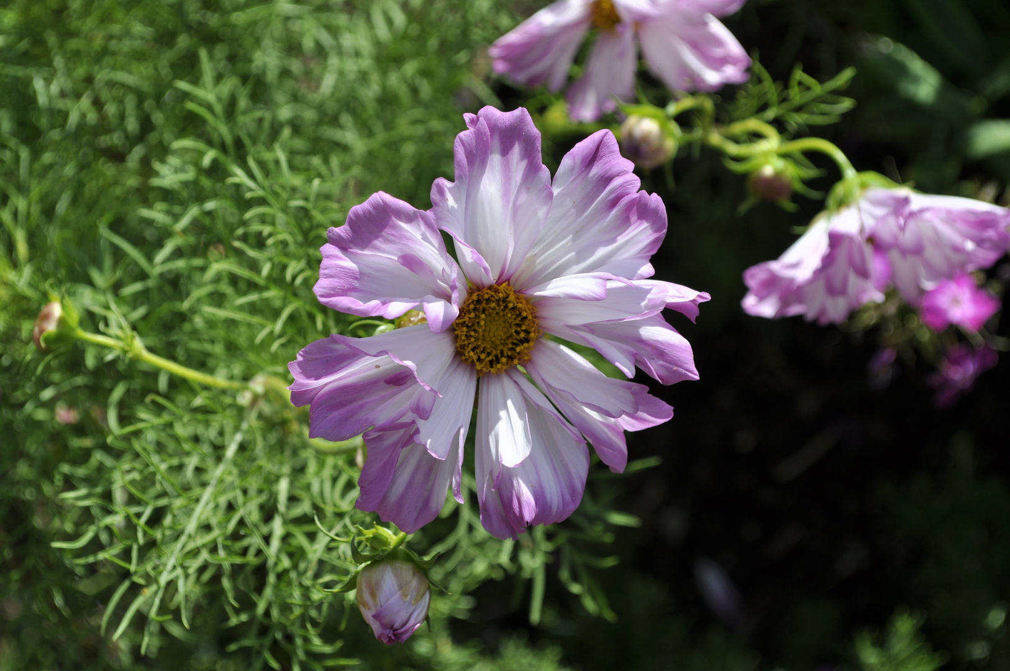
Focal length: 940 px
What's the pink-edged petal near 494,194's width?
roughly 21 millimeters

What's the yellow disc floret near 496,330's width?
roughly 16 millimeters

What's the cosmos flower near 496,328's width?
roughly 76 millimeters

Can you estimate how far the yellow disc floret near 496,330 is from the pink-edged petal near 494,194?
roughly 25 millimeters

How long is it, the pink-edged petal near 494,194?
roughly 30 millimeters

